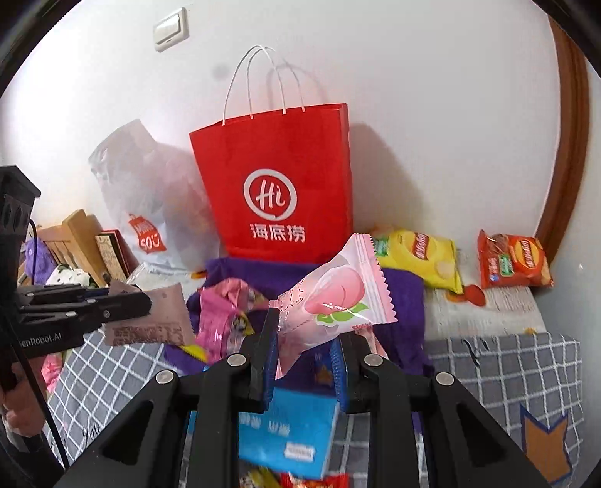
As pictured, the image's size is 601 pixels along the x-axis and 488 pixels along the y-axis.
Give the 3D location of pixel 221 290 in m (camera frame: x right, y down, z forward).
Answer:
(-0.119, 0.069, 0.340)

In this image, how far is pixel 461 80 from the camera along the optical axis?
25.1cm

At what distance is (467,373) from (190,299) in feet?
1.369

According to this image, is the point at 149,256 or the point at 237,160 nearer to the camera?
the point at 237,160

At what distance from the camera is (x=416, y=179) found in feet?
1.247

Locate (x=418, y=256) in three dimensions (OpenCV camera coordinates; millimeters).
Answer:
(197, 20, 363)

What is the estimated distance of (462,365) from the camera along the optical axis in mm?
226

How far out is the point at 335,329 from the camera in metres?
0.090

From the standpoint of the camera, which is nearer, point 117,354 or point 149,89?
point 117,354

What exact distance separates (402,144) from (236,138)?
26.6 cm

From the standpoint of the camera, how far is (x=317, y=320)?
0.314 ft

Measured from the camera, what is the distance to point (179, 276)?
1.513ft

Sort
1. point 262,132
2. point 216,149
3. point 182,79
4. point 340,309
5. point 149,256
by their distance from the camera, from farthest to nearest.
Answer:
point 149,256, point 182,79, point 216,149, point 262,132, point 340,309

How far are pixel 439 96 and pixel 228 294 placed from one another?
18.08 inches

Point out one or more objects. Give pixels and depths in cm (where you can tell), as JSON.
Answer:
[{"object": "pink peach packet", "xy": [335, 297]}, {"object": "red paper bag", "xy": [277, 177], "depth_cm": 32.2}]

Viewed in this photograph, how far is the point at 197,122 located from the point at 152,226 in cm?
22.0

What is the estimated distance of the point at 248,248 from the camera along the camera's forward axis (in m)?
0.421

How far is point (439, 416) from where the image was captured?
0.153 feet
